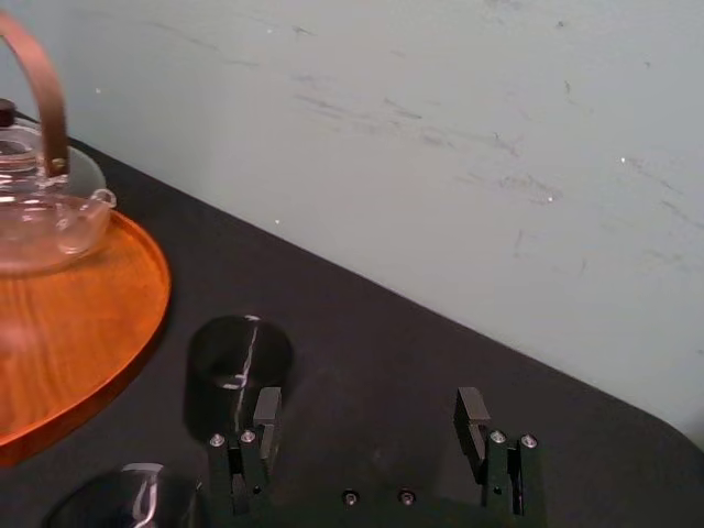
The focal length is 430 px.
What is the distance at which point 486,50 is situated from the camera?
14.09 inches

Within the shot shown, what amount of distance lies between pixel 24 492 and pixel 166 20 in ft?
1.478

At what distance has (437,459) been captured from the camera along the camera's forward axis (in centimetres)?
31.1

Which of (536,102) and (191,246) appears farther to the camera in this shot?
(191,246)

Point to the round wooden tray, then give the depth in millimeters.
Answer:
[88,298], 346 millimeters

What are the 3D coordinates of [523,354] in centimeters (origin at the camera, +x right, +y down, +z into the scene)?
(17.6, 8.8, 45.2)

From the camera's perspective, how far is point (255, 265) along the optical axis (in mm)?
455

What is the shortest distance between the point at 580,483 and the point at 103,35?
0.660 metres

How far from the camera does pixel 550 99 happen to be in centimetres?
35.5

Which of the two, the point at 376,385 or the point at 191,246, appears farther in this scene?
the point at 191,246

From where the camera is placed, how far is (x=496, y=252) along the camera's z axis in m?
0.428

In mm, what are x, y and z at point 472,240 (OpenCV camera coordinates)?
(118, -30, 432)

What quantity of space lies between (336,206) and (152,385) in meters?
0.260

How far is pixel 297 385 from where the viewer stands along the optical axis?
334 mm

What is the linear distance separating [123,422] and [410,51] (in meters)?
0.366

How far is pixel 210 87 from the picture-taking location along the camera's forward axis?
47.2 centimetres

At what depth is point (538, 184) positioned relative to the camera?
387 millimetres

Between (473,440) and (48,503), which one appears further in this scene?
(48,503)
